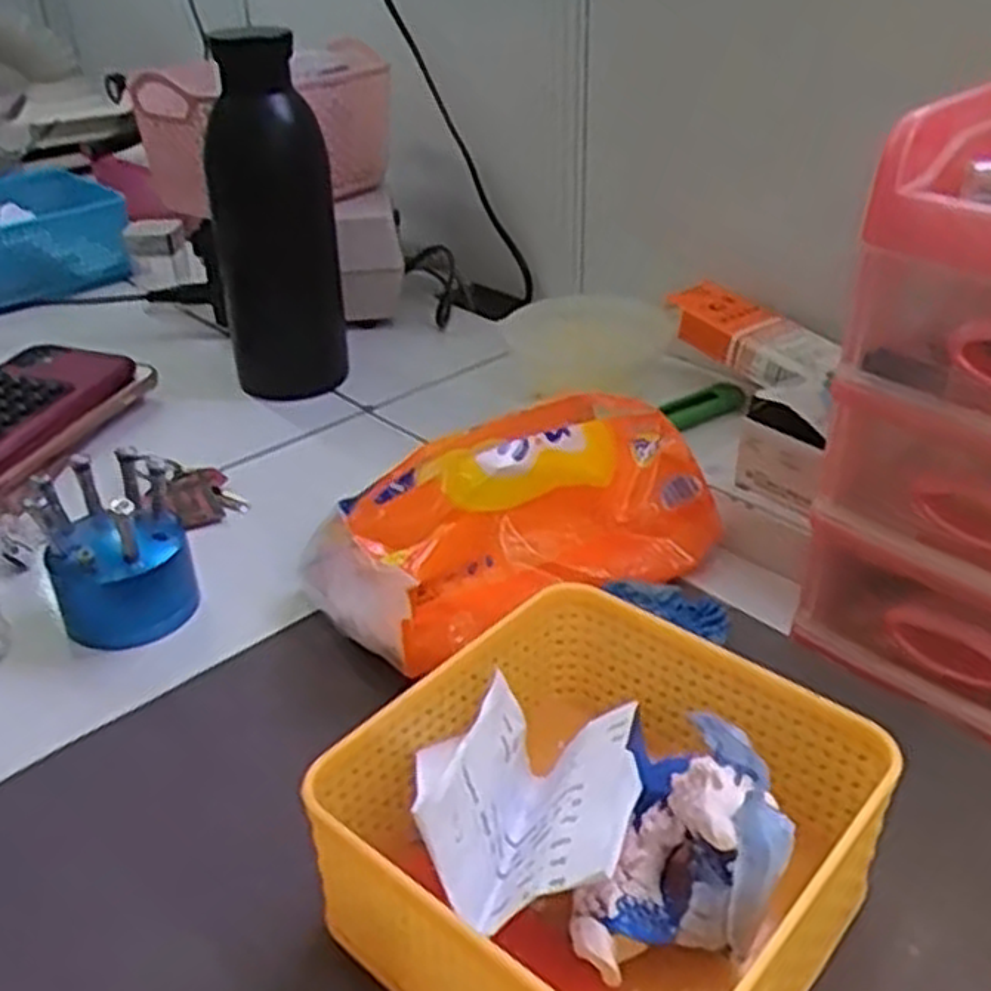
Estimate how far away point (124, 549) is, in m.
0.417
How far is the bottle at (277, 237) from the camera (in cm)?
61.2
